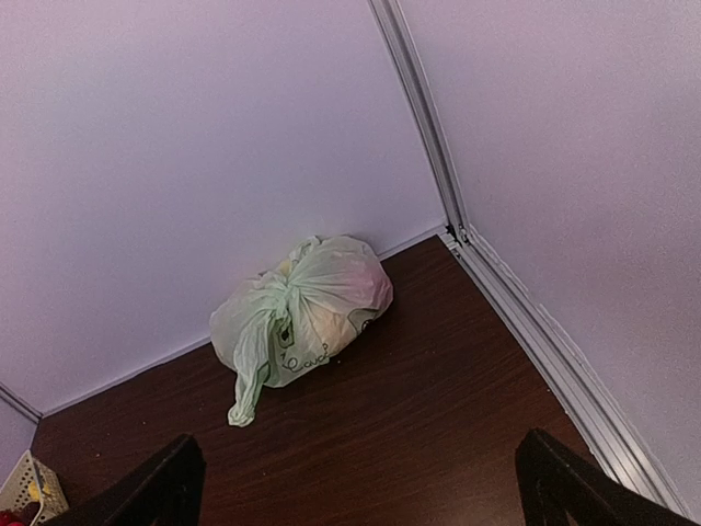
Please report the distance between the lens and the knot @ (291,289). Answer: Approximately 19.0 inches.
In this picture, how far from the camera is the fruit @ (356,283)? Answer: Approximately 19.3 inches.
Distance, the knot @ (291,289) to the spot at pixel (121,155)? Answer: Approximately 13.3 inches.
